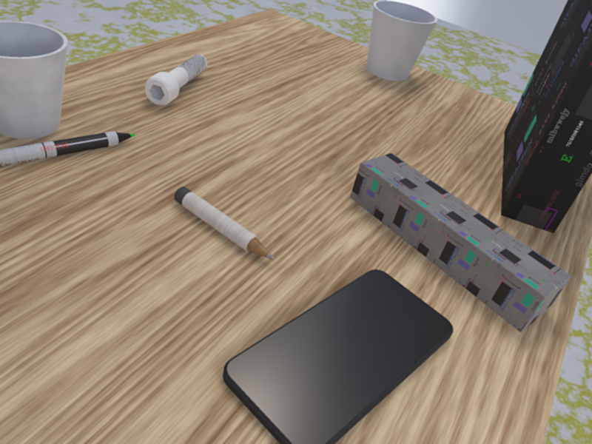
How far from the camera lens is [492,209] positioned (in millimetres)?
528

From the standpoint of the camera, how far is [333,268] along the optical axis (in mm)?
414

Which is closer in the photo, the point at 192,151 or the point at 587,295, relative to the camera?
the point at 192,151

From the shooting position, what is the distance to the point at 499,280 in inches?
15.67

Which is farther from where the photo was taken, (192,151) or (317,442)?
(192,151)

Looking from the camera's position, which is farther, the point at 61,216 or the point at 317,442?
the point at 61,216

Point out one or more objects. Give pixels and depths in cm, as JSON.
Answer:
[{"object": "marker", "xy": [220, 222], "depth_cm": 41.3}, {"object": "cup", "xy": [397, 38], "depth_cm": 70.1}, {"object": "bolt", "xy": [171, 82], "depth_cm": 55.2}]

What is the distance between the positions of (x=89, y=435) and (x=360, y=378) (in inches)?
6.13

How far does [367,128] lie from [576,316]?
1.619 m

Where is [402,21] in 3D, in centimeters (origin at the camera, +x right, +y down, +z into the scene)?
(13.7, -25.7, 68.4)

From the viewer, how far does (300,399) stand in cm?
30.7

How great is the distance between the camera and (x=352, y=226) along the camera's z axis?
18.15 inches

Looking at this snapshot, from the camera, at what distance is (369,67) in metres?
0.753

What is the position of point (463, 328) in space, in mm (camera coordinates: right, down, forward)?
(123, 78, 389)

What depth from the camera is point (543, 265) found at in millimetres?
402

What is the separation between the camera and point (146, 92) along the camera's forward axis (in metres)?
0.557

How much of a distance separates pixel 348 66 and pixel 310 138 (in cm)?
23.8

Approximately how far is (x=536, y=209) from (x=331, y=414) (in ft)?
1.031
